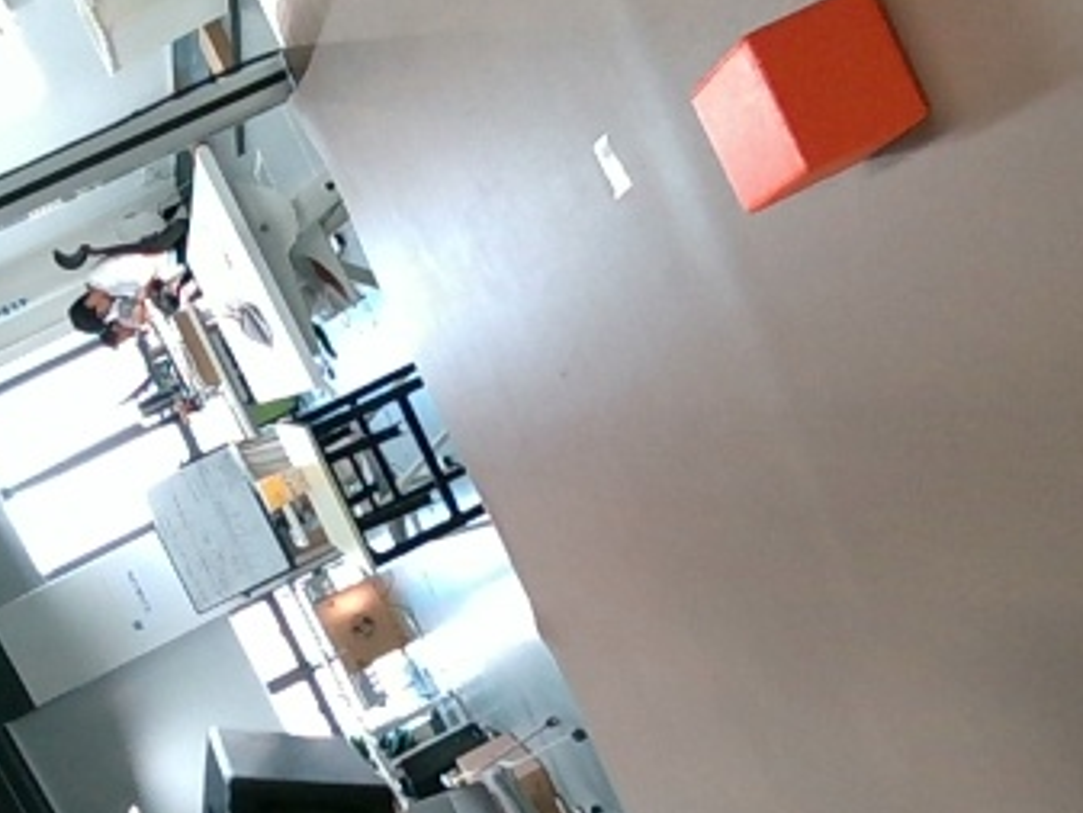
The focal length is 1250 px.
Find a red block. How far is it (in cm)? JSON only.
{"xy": [814, 88], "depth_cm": 40.7}
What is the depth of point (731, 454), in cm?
68.9
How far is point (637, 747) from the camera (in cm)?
122.7
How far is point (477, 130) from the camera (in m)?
0.833
